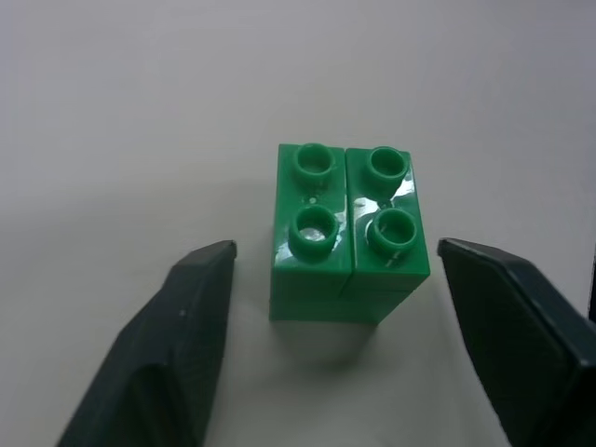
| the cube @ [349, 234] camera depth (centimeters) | 8.1 |
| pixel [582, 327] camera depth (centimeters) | 5.8 |
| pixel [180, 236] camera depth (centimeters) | 10.6 |
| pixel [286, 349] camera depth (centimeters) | 9.4 |
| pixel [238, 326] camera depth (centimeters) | 9.5 |
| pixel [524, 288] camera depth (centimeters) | 6.6 |
